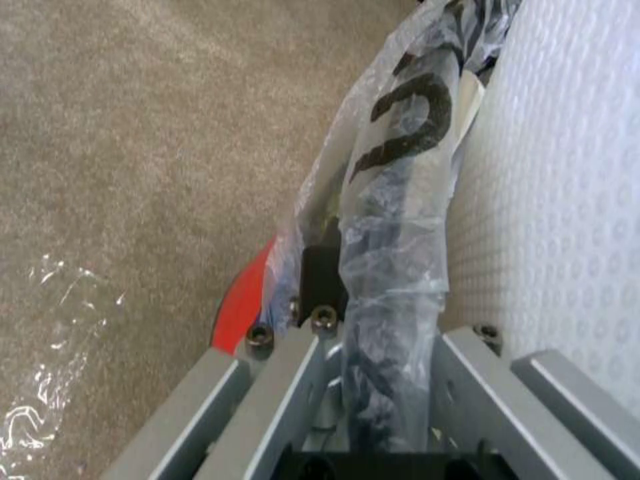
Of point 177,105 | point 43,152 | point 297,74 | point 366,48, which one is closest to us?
point 43,152

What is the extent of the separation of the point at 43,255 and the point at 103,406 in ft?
0.428

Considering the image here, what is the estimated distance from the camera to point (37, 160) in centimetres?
34.8

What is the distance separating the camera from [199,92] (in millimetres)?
456

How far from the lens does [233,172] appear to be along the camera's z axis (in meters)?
0.434

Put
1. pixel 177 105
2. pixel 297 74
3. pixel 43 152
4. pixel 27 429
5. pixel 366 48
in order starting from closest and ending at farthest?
1. pixel 27 429
2. pixel 43 152
3. pixel 177 105
4. pixel 297 74
5. pixel 366 48

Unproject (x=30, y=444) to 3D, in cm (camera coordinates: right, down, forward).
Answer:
(-24.6, 13.3, 27.5)

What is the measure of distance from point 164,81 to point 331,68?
27.8cm

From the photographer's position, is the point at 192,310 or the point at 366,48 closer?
the point at 192,310

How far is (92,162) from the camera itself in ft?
1.211

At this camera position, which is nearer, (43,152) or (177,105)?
(43,152)

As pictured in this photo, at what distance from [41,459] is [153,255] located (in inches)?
6.42

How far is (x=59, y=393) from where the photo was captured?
29.3 cm

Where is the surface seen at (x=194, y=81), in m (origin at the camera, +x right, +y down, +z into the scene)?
(-0.176, -0.164, 0.458)

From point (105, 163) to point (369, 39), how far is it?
50.2 cm

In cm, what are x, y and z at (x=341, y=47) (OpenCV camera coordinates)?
(4.3, -26.6, 60.9)

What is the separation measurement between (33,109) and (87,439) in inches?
11.03

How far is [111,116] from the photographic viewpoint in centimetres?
39.5

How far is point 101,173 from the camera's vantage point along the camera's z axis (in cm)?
36.9

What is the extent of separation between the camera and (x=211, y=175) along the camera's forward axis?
42.1cm

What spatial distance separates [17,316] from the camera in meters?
0.299

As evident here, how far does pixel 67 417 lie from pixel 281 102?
393mm

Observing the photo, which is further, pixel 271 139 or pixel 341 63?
pixel 341 63
